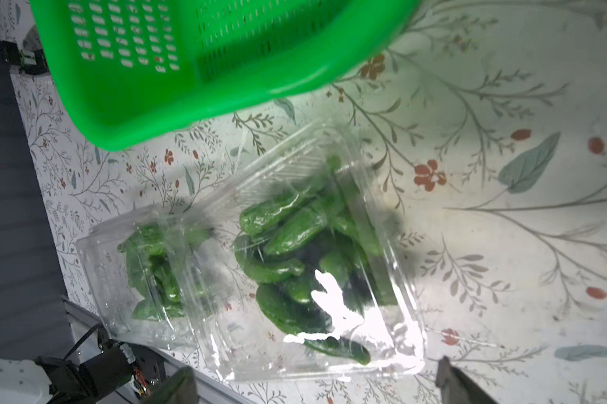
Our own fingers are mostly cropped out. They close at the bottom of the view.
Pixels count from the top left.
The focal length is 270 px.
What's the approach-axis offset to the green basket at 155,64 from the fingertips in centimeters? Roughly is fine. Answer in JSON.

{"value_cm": 20}

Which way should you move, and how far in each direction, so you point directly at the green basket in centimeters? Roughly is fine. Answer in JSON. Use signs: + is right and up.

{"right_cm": -15, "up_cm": 11}

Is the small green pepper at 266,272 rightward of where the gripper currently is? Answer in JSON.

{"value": false}

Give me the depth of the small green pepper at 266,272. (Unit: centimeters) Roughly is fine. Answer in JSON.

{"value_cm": 21}

